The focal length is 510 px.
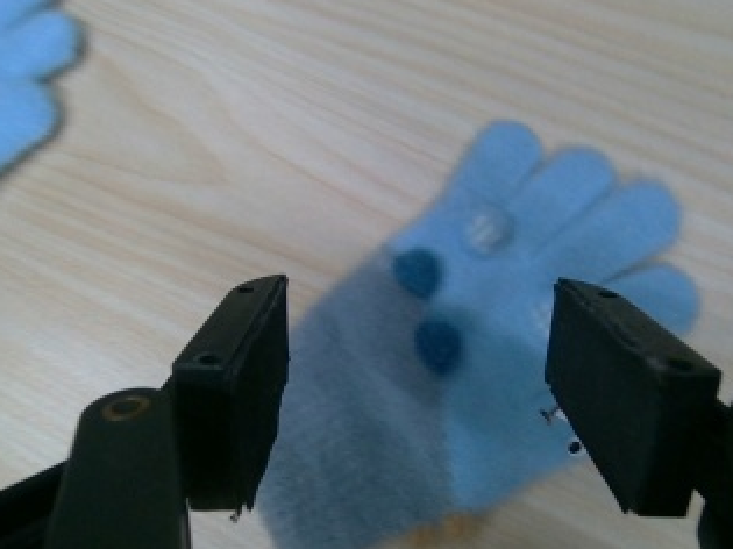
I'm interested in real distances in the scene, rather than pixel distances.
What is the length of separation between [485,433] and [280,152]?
0.327ft

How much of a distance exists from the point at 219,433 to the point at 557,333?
6.4 centimetres

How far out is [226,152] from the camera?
0.156 meters

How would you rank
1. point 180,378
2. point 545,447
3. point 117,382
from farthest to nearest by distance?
point 117,382, point 545,447, point 180,378

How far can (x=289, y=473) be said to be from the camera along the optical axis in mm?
134

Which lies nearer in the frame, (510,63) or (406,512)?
(406,512)

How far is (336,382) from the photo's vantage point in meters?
0.134

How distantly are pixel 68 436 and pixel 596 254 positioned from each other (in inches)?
6.17

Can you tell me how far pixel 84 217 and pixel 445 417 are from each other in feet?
0.409

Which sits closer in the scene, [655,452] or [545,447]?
[655,452]

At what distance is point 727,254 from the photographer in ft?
0.445

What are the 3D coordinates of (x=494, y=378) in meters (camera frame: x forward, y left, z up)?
(0.128, -0.032, -0.026)

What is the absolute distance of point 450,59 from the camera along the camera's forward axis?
153 mm

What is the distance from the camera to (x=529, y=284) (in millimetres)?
129

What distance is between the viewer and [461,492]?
5.06 inches

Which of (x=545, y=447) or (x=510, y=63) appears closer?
(x=545, y=447)

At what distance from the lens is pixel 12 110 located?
15.7cm

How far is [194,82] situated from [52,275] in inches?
2.95

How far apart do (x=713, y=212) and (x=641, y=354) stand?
9.2cm

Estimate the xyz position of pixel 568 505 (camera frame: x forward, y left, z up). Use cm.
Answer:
(12.9, -5.2, -6.0)

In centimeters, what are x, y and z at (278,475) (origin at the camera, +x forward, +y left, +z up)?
(13.5, 2.4, -5.4)

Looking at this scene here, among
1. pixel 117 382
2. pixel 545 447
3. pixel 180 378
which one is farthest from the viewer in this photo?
pixel 117 382

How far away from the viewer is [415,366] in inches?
5.13
